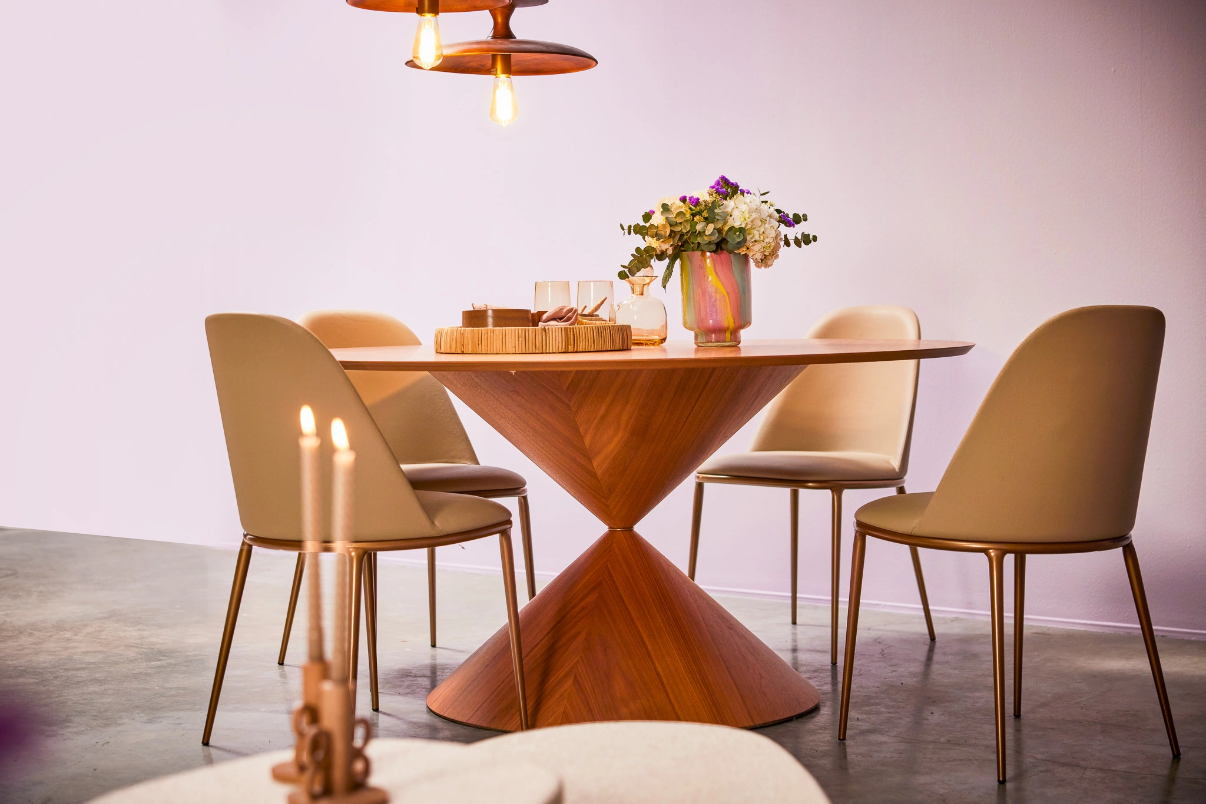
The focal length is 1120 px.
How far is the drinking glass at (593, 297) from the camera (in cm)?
269.3
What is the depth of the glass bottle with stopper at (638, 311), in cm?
277.0
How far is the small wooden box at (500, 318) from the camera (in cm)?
251.8
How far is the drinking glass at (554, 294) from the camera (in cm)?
268.6
